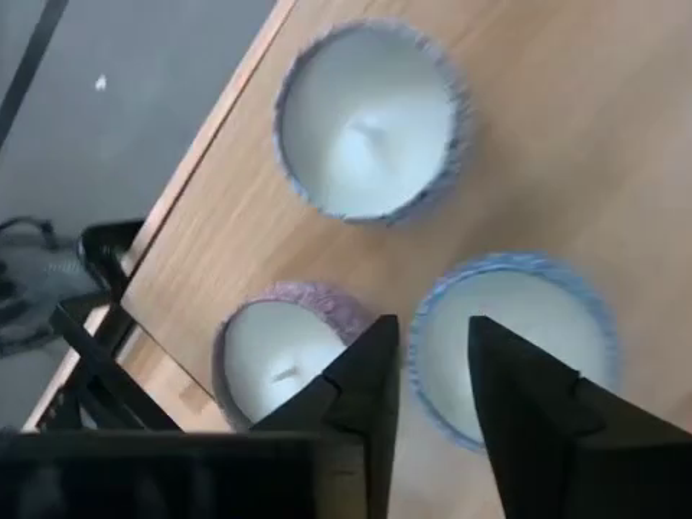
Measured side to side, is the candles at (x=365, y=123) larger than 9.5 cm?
No.
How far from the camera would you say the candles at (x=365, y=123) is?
Somewhere near 144 mm.
